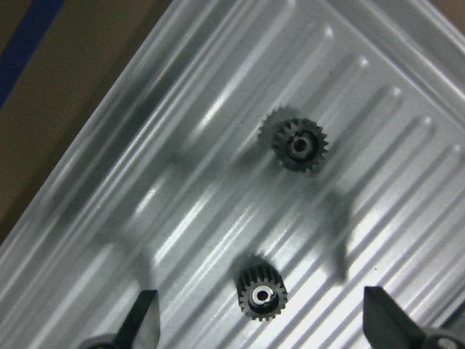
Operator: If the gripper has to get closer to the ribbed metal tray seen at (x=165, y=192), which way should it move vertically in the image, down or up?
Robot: Up.
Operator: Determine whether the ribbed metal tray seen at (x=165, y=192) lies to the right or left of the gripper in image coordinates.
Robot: Left.
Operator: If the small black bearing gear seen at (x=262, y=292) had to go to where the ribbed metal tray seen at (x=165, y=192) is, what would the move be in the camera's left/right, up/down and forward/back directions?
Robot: Left by 41 mm, up by 44 mm and back by 5 mm.
